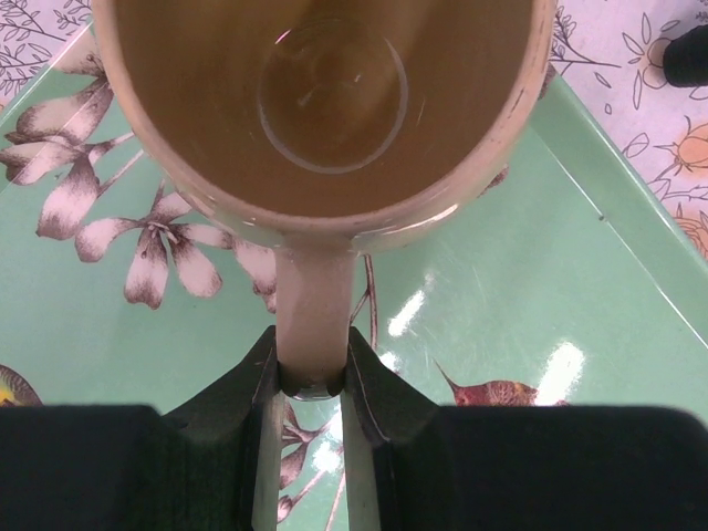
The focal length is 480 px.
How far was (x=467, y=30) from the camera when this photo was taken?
0.351 ft

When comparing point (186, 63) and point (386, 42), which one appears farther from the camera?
point (386, 42)

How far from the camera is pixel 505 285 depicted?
18.9 cm

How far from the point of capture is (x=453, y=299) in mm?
189

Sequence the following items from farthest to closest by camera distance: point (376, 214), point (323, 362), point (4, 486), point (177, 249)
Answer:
point (177, 249) > point (323, 362) > point (376, 214) > point (4, 486)

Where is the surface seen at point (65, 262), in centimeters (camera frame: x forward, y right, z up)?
(18.2, -11.5, 0.1)

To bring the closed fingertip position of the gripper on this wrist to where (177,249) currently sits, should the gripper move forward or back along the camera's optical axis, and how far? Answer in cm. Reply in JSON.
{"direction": "forward", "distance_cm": 3.4}

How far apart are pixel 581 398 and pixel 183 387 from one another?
163 millimetres

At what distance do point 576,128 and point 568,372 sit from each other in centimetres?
9.4

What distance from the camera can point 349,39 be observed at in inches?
5.27

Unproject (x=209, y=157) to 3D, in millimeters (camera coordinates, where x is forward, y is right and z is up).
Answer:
(101, -31, 23)

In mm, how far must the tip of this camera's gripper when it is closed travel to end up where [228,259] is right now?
56

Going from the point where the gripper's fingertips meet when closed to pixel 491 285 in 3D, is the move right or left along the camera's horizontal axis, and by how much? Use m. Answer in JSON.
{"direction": "right", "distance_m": 0.065}

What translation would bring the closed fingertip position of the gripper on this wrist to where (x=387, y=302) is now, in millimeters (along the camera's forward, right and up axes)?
(39, 25, 6)

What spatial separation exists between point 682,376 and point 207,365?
0.626 ft

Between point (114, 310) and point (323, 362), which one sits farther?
point (114, 310)

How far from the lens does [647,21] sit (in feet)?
0.58

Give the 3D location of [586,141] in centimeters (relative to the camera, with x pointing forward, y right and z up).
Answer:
(17.4, 8.2, 4.4)

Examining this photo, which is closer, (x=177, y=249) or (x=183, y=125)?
(x=183, y=125)

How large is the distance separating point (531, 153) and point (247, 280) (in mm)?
118

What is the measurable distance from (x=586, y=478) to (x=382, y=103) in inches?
4.77

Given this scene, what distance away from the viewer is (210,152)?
0.337ft

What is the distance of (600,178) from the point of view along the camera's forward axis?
179mm

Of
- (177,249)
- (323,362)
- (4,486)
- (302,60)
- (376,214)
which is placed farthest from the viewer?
(177,249)

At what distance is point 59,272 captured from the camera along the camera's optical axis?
18.3cm

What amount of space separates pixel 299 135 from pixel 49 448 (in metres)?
0.12

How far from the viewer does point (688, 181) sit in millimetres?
188
